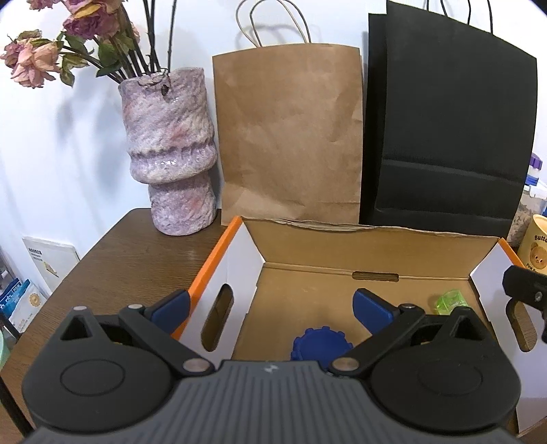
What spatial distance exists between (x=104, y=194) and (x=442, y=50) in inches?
26.64

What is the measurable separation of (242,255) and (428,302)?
21.8cm

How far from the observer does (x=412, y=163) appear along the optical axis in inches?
10.52

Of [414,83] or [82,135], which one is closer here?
[414,83]

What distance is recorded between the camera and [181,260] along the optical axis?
32.7 centimetres

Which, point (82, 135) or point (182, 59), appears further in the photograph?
point (82, 135)

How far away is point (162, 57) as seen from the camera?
32.8 centimetres

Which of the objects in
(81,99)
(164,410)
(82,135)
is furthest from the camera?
(82,135)

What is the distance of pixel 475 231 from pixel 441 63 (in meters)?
0.24

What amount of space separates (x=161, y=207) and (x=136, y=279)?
11.6cm

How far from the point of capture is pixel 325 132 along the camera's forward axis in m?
0.31

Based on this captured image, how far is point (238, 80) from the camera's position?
12.05 inches

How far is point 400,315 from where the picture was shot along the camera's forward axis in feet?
0.29

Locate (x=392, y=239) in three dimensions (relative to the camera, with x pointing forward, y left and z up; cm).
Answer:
(25.8, -13.1, -1.3)

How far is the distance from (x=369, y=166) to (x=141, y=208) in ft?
1.40

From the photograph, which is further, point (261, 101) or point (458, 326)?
point (261, 101)

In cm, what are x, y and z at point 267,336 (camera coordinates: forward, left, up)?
(22.6, 0.5, -10.3)

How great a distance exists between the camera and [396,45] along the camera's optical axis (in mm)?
202

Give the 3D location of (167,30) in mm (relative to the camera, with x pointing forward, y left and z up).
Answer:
(301, 174, 329)

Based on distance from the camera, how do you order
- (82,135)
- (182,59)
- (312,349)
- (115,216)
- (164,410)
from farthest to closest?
(115,216), (82,135), (182,59), (312,349), (164,410)

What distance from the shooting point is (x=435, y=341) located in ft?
0.21

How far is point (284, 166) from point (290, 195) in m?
0.04

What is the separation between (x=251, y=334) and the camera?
0.23 m
